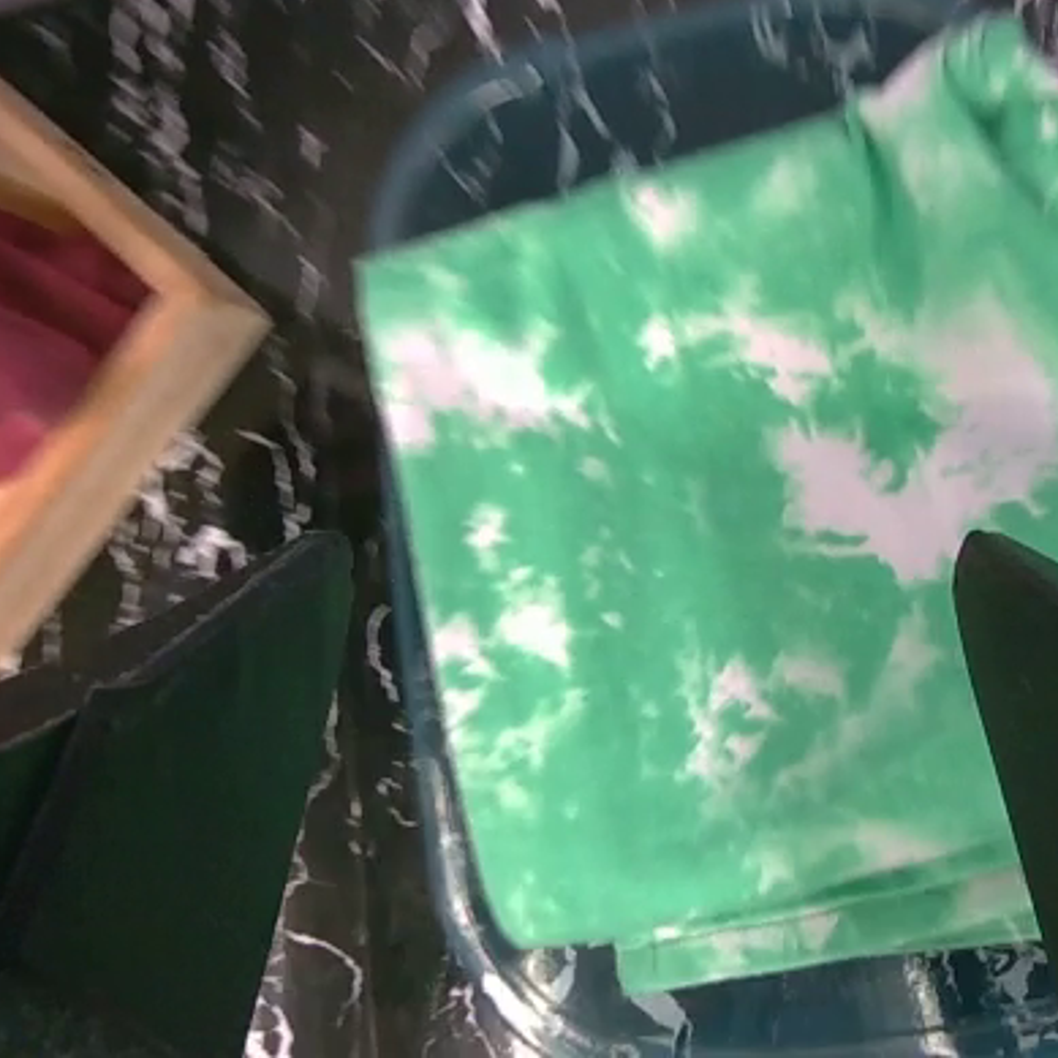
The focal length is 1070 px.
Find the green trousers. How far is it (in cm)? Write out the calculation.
Pixel: (648, 569)
Edges: (722, 149), (883, 954)
Size in pixels = sqrt((883 - 722)**2 + (954 - 149)**2) = 821 px
Actual size ~ 25.6 cm
Depth = focal length * actual size / size in pixels = 1070 * 25.6 / 821 = 33.4 cm
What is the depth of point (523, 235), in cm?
37.7
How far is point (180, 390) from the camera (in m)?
0.483
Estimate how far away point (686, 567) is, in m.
0.341
